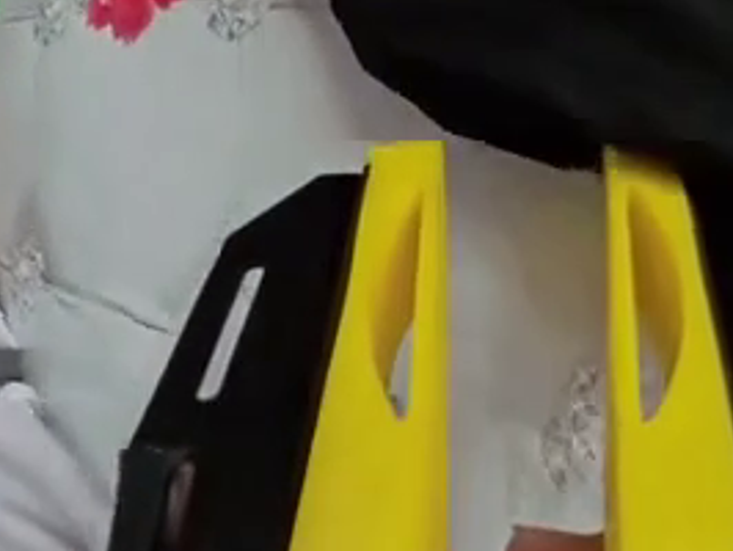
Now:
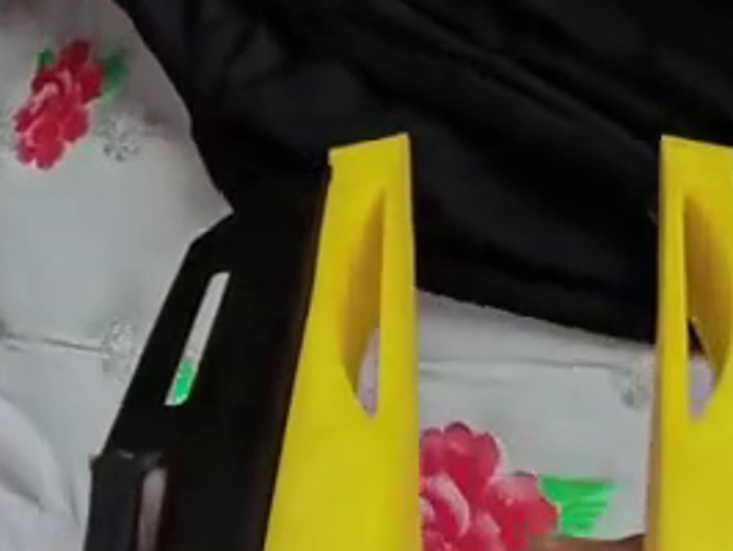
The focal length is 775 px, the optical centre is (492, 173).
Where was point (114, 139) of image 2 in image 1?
[224, 6]
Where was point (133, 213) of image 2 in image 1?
[239, 123]
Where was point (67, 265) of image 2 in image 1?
[142, 188]
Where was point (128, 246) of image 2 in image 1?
[228, 169]
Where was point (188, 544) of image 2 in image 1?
on the gripper
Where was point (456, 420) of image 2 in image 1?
out of view
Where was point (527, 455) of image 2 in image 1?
out of view
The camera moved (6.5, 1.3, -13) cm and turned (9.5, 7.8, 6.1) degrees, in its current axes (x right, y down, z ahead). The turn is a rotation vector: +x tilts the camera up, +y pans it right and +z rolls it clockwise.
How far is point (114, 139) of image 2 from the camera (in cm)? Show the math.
Match in image 1: (224, 6)
Lens distortion: too large to triangulate
Estimated depth ≈ 38.0 cm
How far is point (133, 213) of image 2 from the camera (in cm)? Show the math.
Match in image 1: (239, 123)
Lens distortion: too large to triangulate
Estimated depth ≈ 35.6 cm
